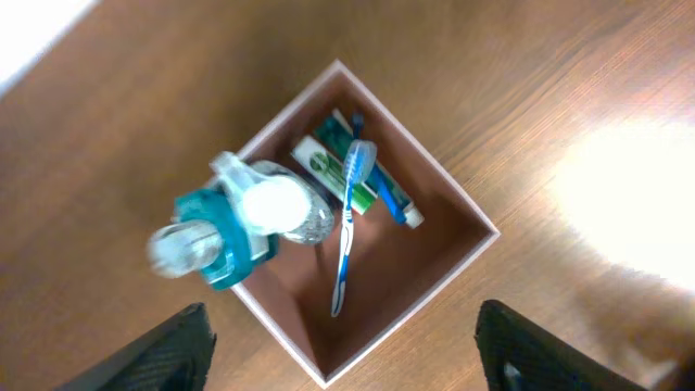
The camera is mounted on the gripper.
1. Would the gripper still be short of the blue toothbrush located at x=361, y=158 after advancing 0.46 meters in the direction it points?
no
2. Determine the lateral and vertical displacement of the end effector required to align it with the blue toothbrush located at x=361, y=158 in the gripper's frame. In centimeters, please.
It's 1.1 centimeters right and 3.2 centimeters down in the gripper's frame.
